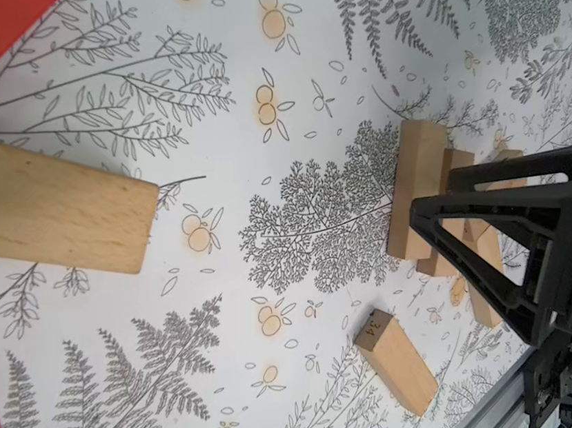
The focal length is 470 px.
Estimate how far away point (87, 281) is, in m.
0.173
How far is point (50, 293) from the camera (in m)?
0.165
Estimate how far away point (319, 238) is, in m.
0.241
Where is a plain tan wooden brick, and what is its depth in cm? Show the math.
Location: (14, 202)
Edges: (29, 260), (52, 157)
Size in pixels = sqrt((52 - 29)^2 + (260 - 157)^2) = 106 px
Real size: about 2.9 cm
Distance from the camera = focal length * real size / size in pixels = 470 * 2.9 / 106 = 12.9 cm
